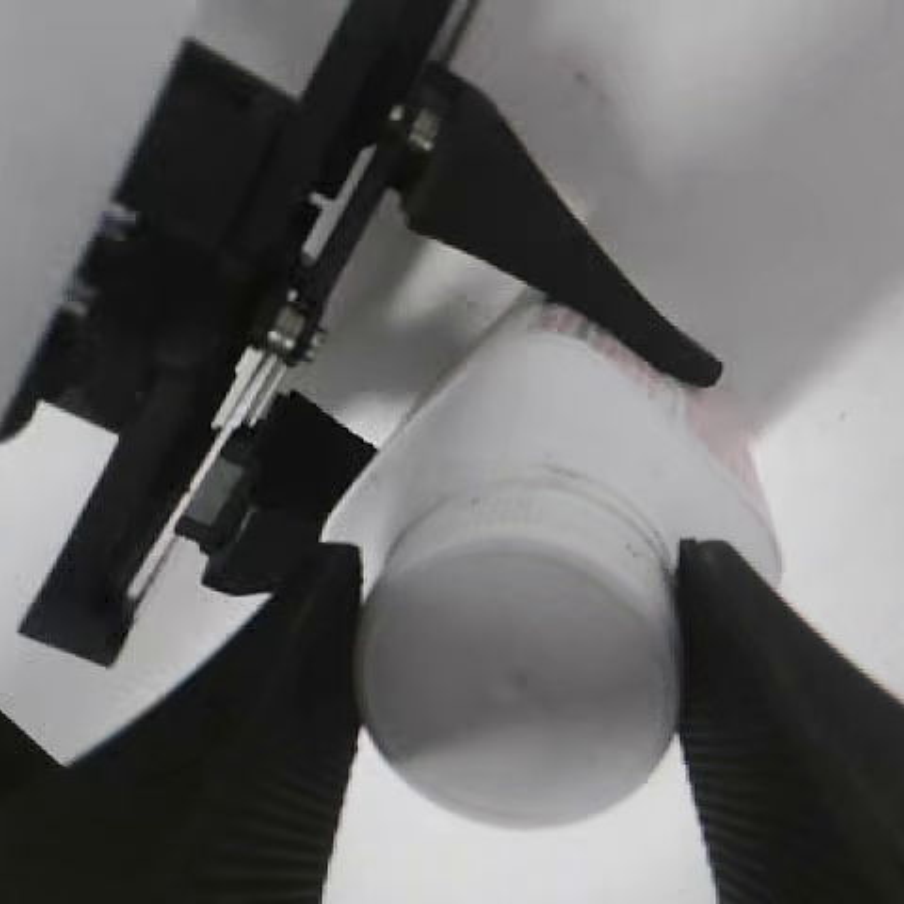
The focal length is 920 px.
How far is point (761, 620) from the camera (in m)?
0.095
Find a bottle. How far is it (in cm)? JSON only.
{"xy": [516, 522], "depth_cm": 9.9}
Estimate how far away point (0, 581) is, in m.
0.269
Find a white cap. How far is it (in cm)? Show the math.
Location: (516, 658)
Edges: (509, 483), (525, 825)
Apparent span = sqrt((525 - 509)^2 + (825 - 483)^2) = 342 px
Physical span: about 3.9 cm
Distance = focal length * physical span / apparent span = 920 * 3.9 / 342 = 10.5 cm
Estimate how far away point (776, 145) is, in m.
0.196
